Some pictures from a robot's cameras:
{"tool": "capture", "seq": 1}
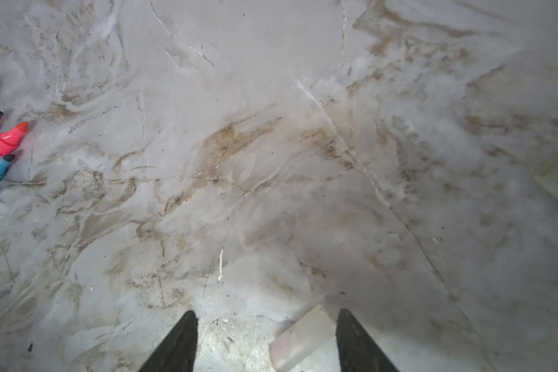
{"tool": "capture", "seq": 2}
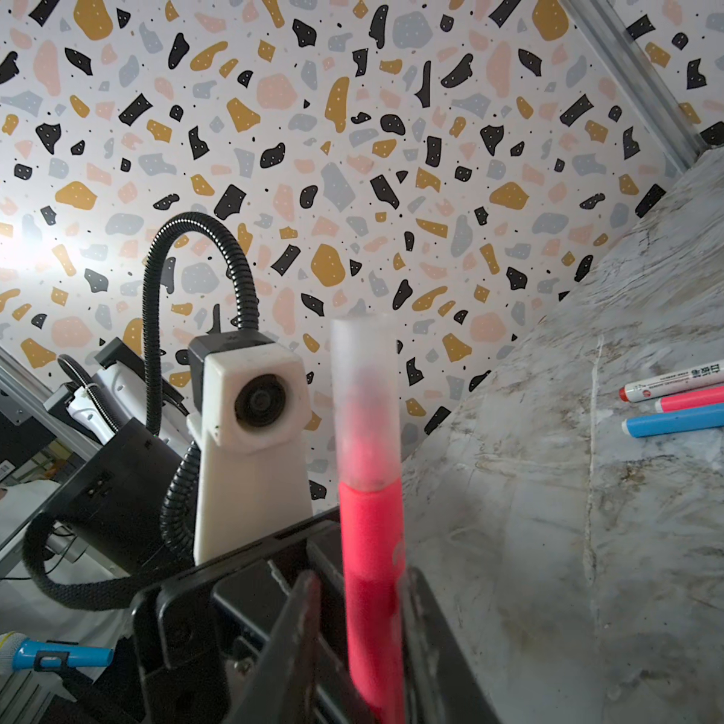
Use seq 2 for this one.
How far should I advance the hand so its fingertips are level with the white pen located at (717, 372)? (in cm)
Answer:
Approximately 21.3 cm.
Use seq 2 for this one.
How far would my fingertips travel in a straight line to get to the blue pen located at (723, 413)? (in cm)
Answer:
About 32.7 cm from the blue pen located at (723, 413).
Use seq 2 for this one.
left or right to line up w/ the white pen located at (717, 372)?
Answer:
Hmm, right.
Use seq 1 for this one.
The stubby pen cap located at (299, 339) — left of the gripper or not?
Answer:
no
